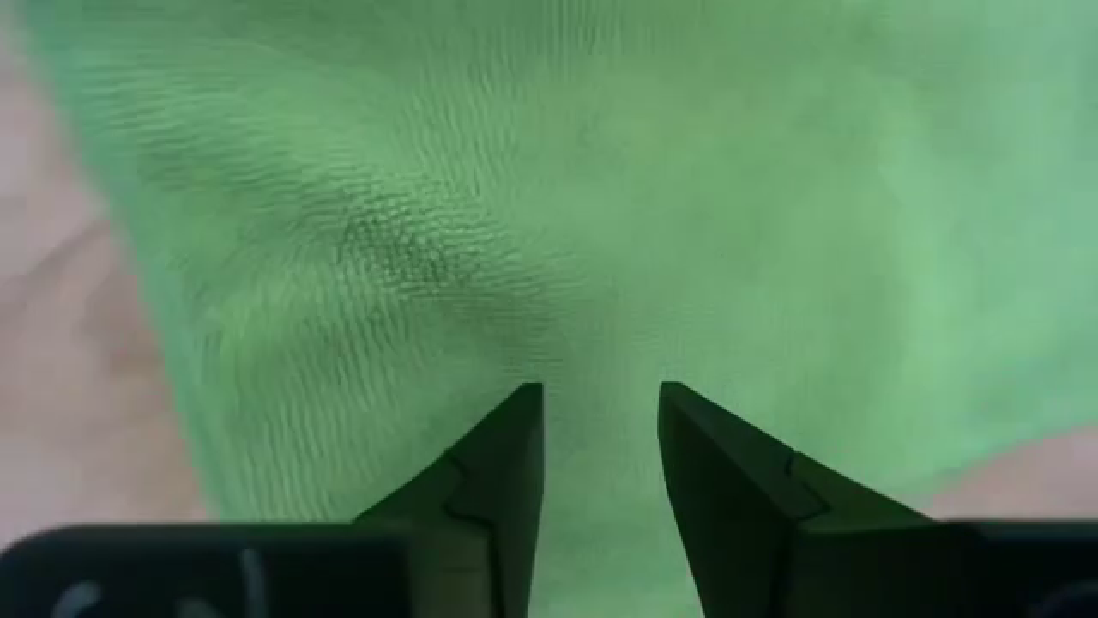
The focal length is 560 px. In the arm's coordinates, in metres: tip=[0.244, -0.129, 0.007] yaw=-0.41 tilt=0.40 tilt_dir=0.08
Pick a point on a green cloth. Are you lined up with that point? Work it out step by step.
Green cloth: pixel (464, 196)
Where the gripper would land: (575, 390)
Gap right in the picture ≈ -0.024 m
Gap up in the picture ≈ 0.042 m
Picture right, in the arm's axes = (cos(yaw), sin(yaw)) = (cos(-0.41), sin(-0.41)) = (0.917, -0.399)
Picture up, in the arm's axes = (-sin(yaw), cos(yaw)) = (0.399, 0.917)
Move = gap right × picture right + gap up × picture up = -0.024 × (0.917, -0.399) + 0.042 × (0.399, 0.917) = (-0.005, 0.048) m
New position = tip + move = (0.244, -0.129) + (-0.005, 0.048) = (0.239, -0.081) m
Distance to move = √((-0.005)² + 0.048²) = 0.048 m
Lined up (within 0.02 m)? 0.048 ≥ 0.02, so no
